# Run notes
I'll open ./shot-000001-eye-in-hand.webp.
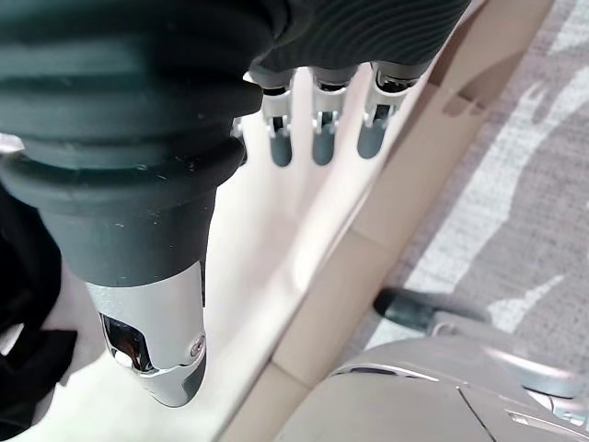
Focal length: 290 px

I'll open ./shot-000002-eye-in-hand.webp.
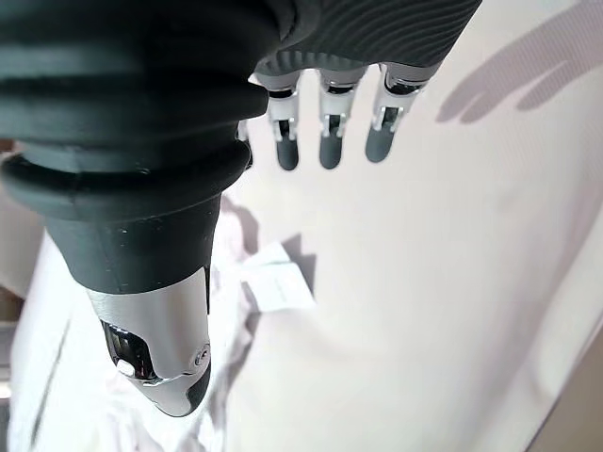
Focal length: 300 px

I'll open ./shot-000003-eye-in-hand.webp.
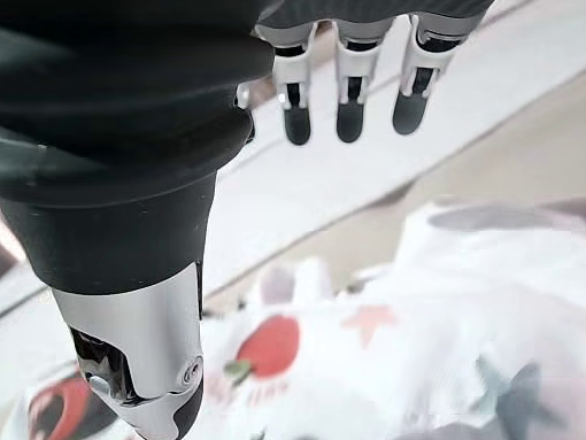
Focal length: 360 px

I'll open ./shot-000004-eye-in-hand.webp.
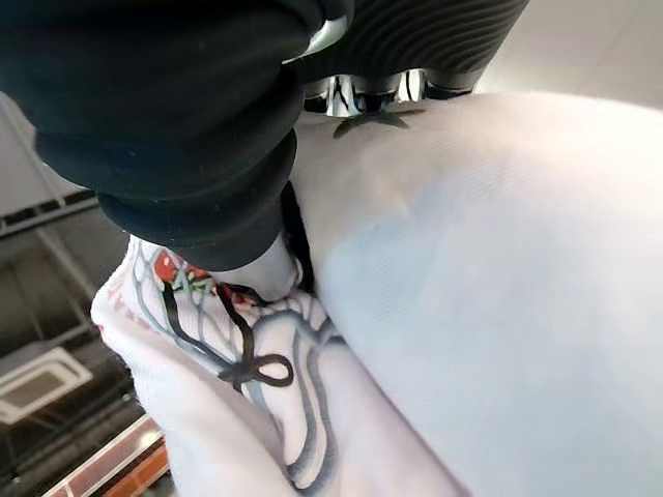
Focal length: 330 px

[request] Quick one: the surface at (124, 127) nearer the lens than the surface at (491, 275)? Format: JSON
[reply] {"result": true}
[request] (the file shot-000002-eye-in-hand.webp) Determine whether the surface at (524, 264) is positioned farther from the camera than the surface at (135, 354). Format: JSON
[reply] {"result": true}
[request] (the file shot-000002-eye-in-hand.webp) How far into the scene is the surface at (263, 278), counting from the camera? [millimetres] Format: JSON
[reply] {"result_mm": 310}
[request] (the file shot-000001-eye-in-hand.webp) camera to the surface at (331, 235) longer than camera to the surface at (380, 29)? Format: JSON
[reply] {"result": true}
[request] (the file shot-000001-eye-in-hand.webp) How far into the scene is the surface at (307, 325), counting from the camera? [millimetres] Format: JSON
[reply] {"result_mm": 389}
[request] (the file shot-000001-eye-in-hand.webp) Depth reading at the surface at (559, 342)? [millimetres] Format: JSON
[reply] {"result_mm": 506}
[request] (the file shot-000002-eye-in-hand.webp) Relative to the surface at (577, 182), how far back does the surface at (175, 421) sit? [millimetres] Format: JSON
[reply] {"result_mm": 76}
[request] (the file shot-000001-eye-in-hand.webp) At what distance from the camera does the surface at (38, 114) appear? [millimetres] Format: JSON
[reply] {"result_mm": 43}
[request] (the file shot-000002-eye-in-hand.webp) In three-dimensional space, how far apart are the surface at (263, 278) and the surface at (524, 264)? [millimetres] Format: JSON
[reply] {"result_mm": 224}
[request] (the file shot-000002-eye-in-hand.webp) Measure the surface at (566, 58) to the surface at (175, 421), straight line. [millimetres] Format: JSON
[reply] {"result_mm": 457}
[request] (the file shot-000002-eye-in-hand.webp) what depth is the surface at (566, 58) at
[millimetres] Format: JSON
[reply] {"result_mm": 213}
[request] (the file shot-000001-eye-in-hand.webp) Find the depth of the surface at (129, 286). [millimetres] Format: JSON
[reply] {"result_mm": 62}
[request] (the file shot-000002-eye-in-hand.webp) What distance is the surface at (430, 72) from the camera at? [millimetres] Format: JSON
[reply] {"result_mm": 115}
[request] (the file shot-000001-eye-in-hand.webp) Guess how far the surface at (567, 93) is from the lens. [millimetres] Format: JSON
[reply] {"result_mm": 577}
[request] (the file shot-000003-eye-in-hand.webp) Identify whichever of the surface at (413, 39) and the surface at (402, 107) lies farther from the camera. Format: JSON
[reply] {"result": "surface at (402, 107)"}
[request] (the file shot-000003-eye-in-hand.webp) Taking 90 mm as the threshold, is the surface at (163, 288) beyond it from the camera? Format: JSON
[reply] {"result": false}
